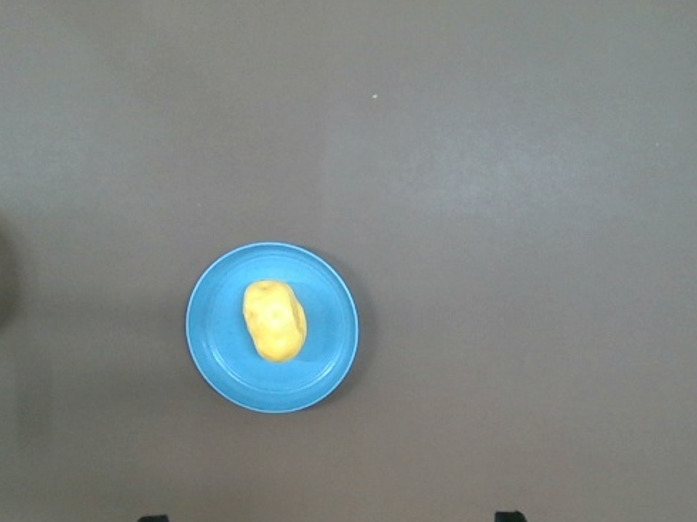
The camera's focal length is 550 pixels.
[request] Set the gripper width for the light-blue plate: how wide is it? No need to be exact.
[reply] Roughly 20 cm
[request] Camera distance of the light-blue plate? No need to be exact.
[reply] Roughly 65 cm
